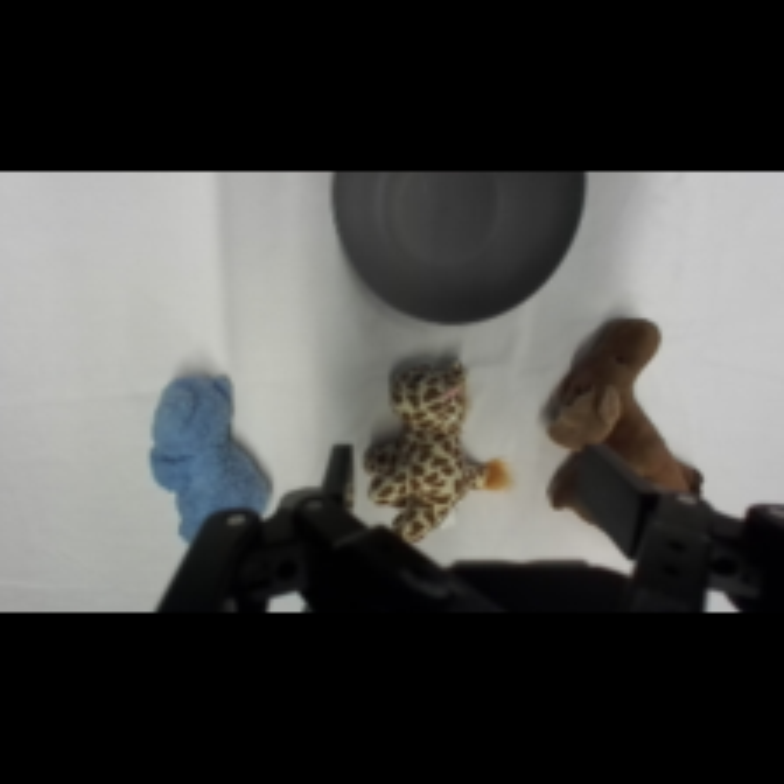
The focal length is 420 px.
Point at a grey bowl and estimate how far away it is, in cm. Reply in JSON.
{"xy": [460, 243], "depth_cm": 35.3}
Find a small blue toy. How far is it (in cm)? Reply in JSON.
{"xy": [201, 453], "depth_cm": 36.3}
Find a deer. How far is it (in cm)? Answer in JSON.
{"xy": [614, 411], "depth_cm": 34.1}
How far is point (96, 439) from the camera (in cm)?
40.9
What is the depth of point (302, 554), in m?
0.101
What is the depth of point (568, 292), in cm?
37.4
